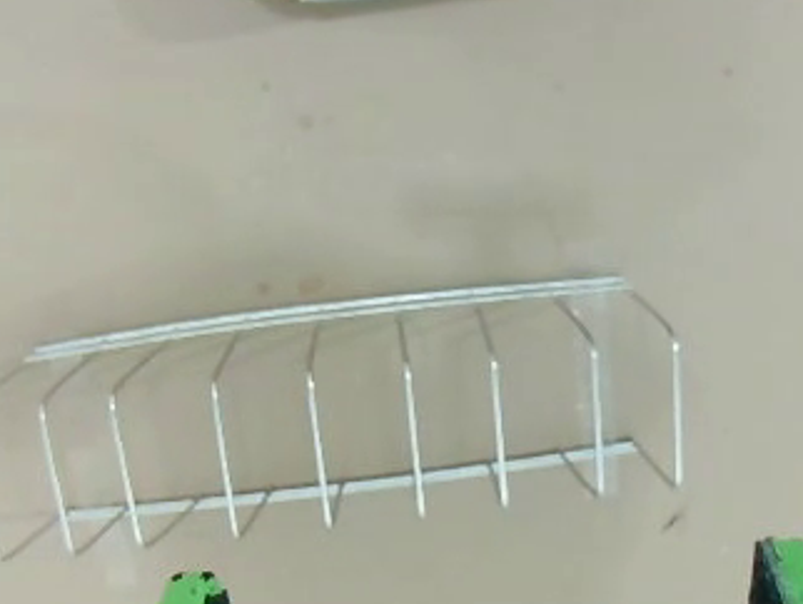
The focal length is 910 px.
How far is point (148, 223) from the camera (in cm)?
41.2
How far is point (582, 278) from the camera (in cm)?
44.5
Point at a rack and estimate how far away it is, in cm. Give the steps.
Pixel: (582, 400)
Opposite edges: (312, 306), (336, 524)
Apparent size = √((336 − 312)² + (524 − 306)²) = 219 px
Actual size ≈ 11.2 cm
Distance = focal length × actual size / apparent size = 910 × 11.2 / 219 = 46.5 cm
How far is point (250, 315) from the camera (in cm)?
42.0
